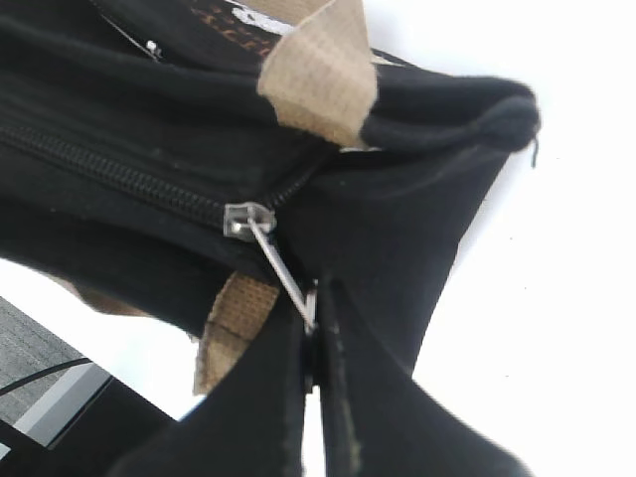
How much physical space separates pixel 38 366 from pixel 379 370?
161.1cm

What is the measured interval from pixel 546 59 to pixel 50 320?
15.23 inches

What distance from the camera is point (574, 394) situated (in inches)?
11.61

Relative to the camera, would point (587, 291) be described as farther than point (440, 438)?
Yes

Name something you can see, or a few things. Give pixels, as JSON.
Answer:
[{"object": "slider", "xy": [243, 220]}]

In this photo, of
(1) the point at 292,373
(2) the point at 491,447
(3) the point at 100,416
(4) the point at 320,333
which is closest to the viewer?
(2) the point at 491,447

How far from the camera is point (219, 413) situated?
68 mm

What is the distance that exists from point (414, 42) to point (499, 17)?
1.91 inches

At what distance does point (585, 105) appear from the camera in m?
0.278

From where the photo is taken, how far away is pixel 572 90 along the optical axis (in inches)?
10.95

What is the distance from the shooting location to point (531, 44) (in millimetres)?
281

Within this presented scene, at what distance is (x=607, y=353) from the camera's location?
28.9 cm

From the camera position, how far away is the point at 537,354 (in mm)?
297

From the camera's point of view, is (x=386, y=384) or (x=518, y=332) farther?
(x=518, y=332)

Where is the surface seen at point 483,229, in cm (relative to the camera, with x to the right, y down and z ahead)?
(9.9, 0.5, 29.7)

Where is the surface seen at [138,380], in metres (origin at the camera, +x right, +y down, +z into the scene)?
(-0.134, 0.118, 0.363)

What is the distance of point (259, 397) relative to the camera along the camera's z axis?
2.86 inches

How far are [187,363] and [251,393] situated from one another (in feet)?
0.989
